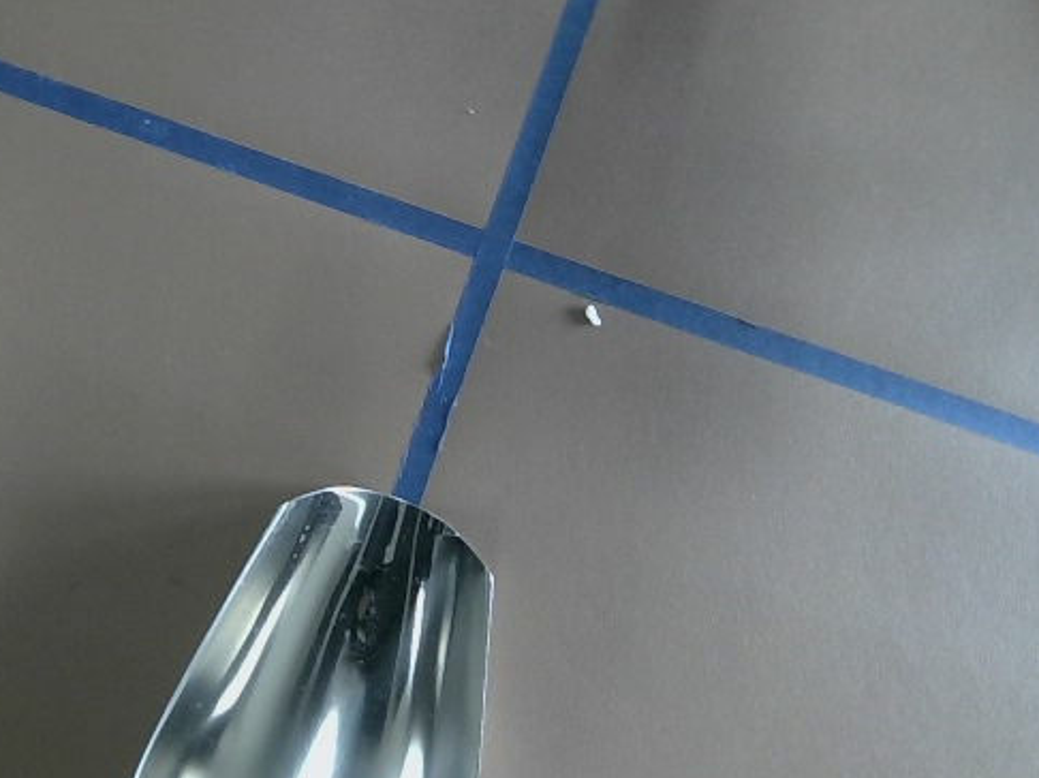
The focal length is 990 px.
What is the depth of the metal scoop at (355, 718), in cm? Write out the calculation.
Actual size ~ 9.6 cm
Opposite edges: (169, 706), (482, 727)
Size in pixels = sqrt((482 - 169)**2 + (727 - 706)**2) = 314 px
Depth = focal length * actual size / size in pixels = 990 * 9.6 / 314 = 30.3 cm
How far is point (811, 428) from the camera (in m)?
0.331
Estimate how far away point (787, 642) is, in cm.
32.7
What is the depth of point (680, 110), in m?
0.335
